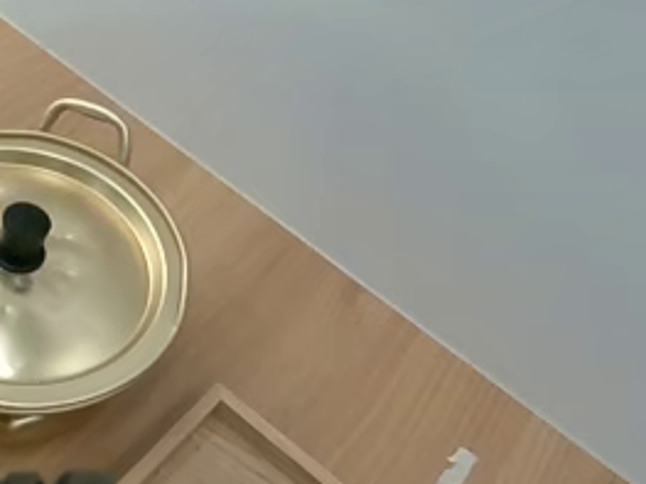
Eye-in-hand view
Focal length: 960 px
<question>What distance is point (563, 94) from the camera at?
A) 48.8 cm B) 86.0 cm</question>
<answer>A)</answer>
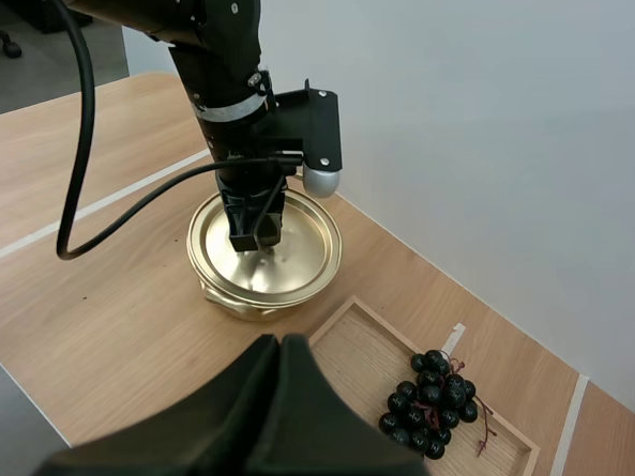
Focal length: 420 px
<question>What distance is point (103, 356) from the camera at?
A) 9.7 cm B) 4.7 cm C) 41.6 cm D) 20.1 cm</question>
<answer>C)</answer>
